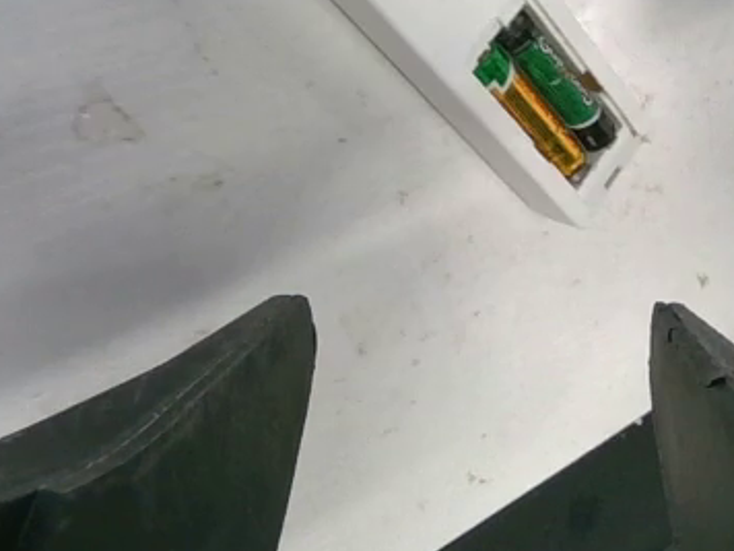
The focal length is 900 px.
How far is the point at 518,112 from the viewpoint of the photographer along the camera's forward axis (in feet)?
0.677

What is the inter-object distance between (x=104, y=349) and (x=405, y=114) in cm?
8.4

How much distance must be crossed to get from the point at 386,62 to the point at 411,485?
11.5cm

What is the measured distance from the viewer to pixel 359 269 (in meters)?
0.220

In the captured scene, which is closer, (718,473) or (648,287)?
(718,473)

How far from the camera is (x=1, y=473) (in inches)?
3.25

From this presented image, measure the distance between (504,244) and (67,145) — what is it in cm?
11.2

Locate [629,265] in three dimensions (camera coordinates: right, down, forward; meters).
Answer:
(0.081, -0.003, 0.267)

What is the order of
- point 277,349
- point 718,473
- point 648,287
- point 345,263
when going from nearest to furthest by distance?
point 718,473, point 277,349, point 345,263, point 648,287

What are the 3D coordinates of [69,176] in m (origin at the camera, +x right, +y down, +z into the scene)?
(-0.056, -0.020, 0.183)

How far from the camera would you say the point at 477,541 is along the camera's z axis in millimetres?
269

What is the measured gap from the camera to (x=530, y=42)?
7.91 inches

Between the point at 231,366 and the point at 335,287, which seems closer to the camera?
the point at 231,366

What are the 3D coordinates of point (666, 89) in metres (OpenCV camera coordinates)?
(0.089, -0.055, 0.253)

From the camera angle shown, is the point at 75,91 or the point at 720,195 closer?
the point at 75,91

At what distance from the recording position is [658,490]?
307 millimetres

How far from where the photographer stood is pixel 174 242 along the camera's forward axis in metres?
0.196

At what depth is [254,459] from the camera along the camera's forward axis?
0.402 ft

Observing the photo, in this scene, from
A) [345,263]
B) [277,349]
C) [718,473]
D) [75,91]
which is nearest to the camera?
[718,473]

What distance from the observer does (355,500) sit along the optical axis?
0.794 ft

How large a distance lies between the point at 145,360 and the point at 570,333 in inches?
4.84

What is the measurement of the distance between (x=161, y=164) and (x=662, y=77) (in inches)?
5.72

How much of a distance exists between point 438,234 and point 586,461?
4.04 inches
